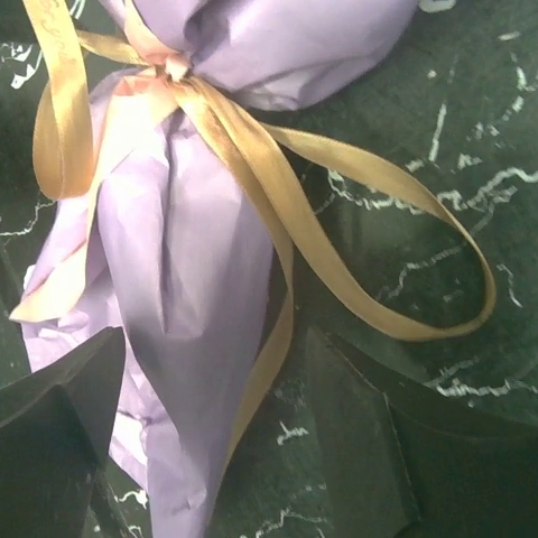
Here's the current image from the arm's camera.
[request] Scanning the photo from its right edge to its left, does the centre come before or after the ribbon at pixel (161, 90)?
[reply] Before
[request] For someone being photographed and looking back at this camera, is the gathered wrapping paper at pixel (165, 170) on their left or right?
[reply] Right
